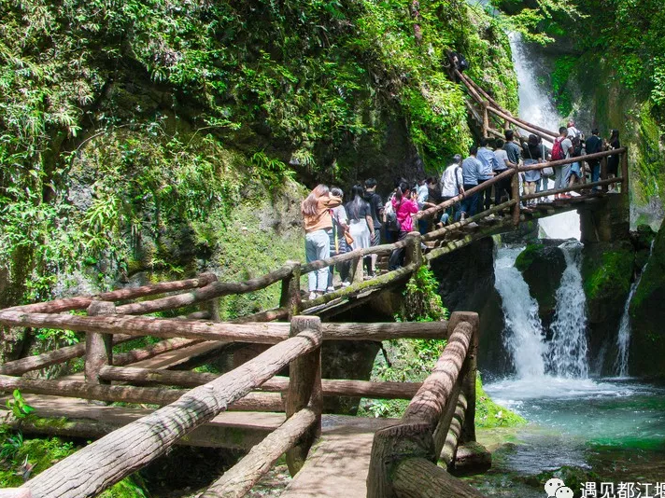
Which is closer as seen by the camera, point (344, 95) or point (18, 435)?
point (18, 435)

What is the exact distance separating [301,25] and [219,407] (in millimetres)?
9873

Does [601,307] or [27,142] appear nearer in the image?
[27,142]

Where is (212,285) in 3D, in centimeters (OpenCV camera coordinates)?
(-129, 40, 709)

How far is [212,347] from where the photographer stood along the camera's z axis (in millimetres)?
7080

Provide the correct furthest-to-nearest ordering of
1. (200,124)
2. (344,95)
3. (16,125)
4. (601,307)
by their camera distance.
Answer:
(601,307), (344,95), (200,124), (16,125)

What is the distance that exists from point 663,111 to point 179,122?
53.4ft

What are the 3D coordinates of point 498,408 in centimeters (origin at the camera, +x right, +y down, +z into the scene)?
(259, 249, 1039)

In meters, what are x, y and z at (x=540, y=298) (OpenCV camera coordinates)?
(5.03, 1.21, 16.10)

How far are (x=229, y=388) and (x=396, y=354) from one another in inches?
289

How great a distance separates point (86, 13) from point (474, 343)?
719cm

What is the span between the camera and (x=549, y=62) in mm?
26464

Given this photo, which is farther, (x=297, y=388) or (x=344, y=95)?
(x=344, y=95)

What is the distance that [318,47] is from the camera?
12.0 meters

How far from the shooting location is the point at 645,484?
666 cm

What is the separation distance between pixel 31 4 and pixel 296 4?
454 centimetres

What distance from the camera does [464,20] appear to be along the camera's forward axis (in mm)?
17962

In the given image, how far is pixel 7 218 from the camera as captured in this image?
7819mm

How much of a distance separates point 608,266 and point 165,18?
37.0 ft

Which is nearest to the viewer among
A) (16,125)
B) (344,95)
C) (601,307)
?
(16,125)

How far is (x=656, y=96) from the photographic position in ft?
64.4

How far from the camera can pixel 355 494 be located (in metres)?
3.53

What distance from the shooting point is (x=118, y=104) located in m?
9.31
